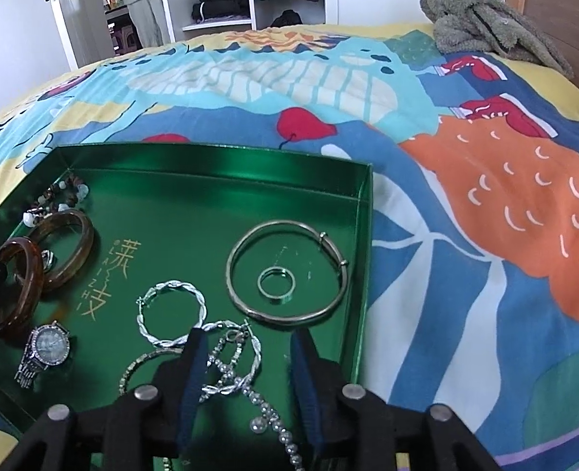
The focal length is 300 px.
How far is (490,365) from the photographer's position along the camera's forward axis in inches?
4.50

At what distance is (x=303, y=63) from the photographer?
1.383ft

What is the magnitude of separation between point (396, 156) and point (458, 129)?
0.137 m

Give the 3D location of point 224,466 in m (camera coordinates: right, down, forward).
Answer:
(-0.025, 0.102, 0.101)

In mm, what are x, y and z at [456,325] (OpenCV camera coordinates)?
(85, 43, 128)

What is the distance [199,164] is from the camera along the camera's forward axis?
22.1cm

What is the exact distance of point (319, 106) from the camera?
28.9 cm

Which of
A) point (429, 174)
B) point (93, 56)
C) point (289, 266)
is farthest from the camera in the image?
point (93, 56)

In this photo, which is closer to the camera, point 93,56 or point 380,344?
point 380,344

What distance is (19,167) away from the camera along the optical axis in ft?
0.890

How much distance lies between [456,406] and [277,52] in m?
0.583

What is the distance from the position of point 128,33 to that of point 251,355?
3.903m

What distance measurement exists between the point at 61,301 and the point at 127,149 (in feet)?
0.455

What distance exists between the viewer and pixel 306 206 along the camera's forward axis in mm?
206

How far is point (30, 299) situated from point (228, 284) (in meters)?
0.131

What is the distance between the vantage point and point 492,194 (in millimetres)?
191

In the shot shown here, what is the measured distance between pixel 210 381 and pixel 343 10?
4.408 feet

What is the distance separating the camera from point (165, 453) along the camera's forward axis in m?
0.057

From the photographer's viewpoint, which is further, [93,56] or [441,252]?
[93,56]

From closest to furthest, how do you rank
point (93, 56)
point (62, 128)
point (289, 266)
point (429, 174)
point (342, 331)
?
point (342, 331)
point (289, 266)
point (429, 174)
point (62, 128)
point (93, 56)

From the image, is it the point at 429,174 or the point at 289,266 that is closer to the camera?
the point at 289,266

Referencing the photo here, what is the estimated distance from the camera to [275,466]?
0.103 meters

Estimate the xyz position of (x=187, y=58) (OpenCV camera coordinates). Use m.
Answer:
(-0.194, -0.368, 0.510)
